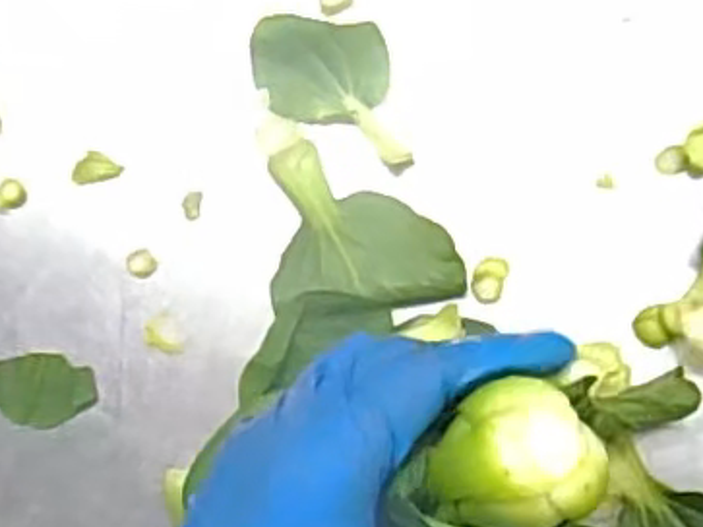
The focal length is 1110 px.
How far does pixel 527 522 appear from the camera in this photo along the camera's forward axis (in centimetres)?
25.9

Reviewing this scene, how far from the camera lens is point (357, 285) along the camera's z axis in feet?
1.437

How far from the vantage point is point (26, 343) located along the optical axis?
463 millimetres

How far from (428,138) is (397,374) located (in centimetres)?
20.4

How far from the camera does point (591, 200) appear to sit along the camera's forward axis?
44.5 centimetres

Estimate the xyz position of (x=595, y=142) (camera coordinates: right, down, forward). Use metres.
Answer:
(0.098, -0.049, 0.449)

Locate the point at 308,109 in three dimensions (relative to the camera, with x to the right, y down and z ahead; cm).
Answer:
(-1.7, -6.3, 45.5)

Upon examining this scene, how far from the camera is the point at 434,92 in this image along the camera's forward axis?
0.461 m

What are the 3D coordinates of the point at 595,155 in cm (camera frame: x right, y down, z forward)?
(9.8, -4.3, 44.7)

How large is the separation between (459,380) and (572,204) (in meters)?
0.191

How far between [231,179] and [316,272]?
56mm

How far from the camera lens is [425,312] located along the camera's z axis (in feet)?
1.445

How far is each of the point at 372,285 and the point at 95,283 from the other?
11.8 centimetres

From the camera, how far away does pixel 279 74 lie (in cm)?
45.8

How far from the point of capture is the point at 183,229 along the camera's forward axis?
0.462 m

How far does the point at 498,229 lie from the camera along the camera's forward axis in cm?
44.9

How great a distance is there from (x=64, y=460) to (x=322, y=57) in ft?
0.641

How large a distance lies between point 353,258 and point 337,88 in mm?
72

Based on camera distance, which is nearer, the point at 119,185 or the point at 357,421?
the point at 357,421

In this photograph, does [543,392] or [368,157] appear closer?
[543,392]
